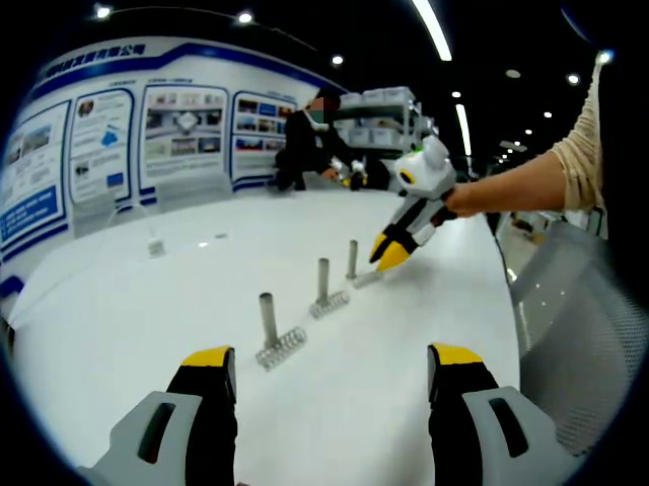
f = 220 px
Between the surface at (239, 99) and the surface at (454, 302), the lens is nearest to the surface at (454, 302).
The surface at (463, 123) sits 320.1 centimetres from the camera.
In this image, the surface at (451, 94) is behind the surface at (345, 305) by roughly 263.2 centimetres.
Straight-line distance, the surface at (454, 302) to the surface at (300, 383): 23.7 centimetres.
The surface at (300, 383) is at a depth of 15.3 centimetres.
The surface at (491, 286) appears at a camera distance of 30.3 centimetres.
